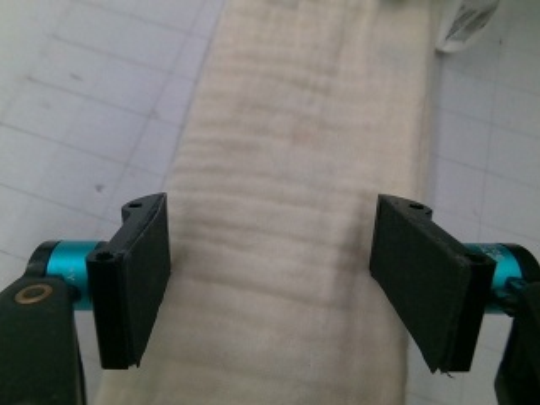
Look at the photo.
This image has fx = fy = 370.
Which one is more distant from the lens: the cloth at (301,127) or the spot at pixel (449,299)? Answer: The cloth at (301,127)
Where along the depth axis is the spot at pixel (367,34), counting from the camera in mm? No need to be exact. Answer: Roughly 144 millimeters
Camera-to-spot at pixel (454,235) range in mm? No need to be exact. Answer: Roughly 131 millimeters
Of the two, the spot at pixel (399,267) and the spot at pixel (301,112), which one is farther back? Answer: The spot at pixel (301,112)
